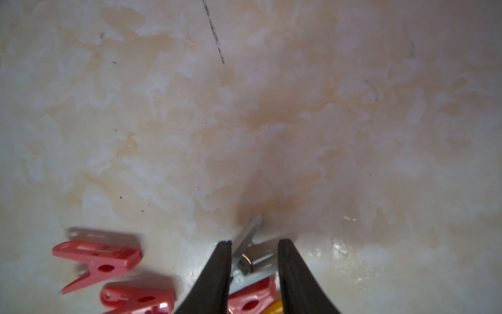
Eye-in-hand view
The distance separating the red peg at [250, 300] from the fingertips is 1.4 inches.
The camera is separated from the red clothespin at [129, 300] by 4.5 inches.
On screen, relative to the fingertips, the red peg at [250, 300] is lower.
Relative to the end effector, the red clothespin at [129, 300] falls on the left.
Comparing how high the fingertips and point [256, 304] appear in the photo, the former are higher.
